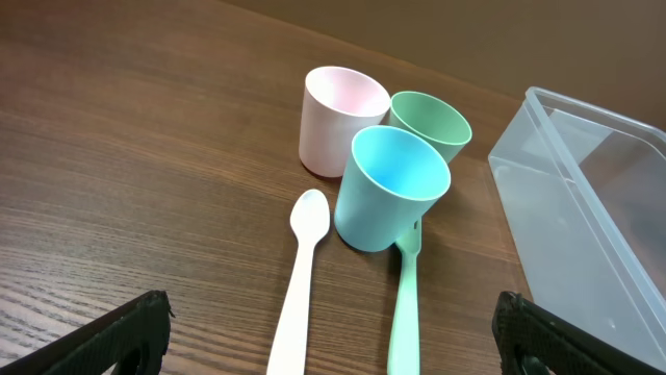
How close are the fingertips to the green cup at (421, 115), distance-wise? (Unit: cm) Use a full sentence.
Measured at the fingertips, my distance to the green cup at (421, 115) is 27.0 cm.

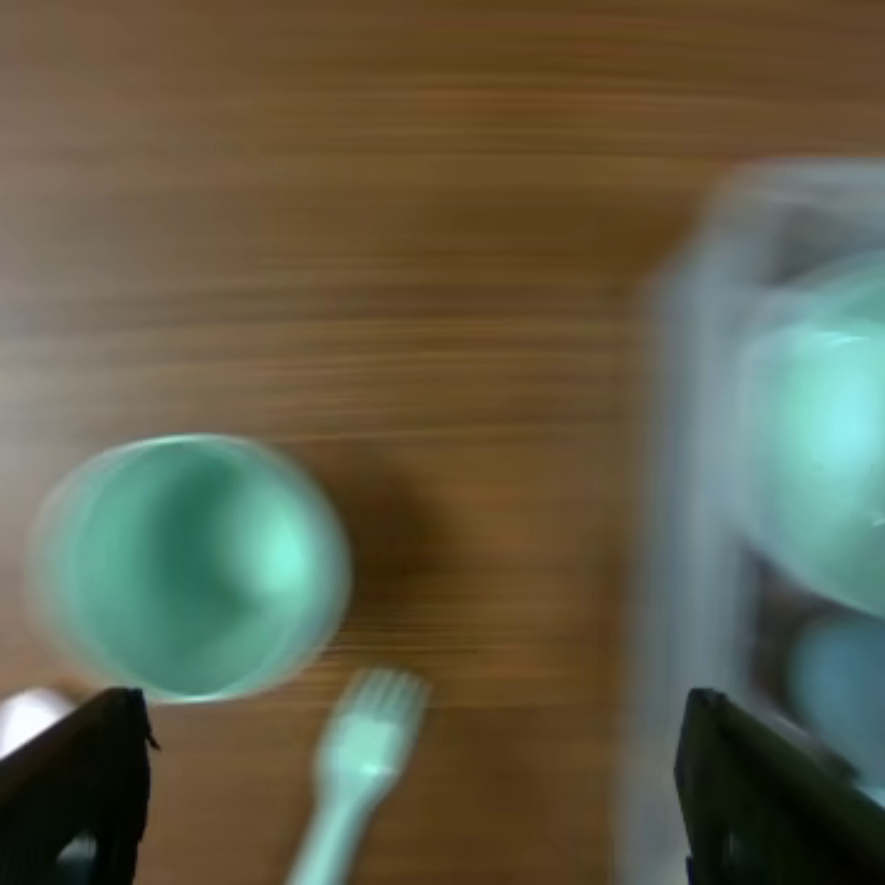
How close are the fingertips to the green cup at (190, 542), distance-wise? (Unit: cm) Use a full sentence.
Measured at the fingertips, my distance to the green cup at (190, 542) is 18.9 cm.

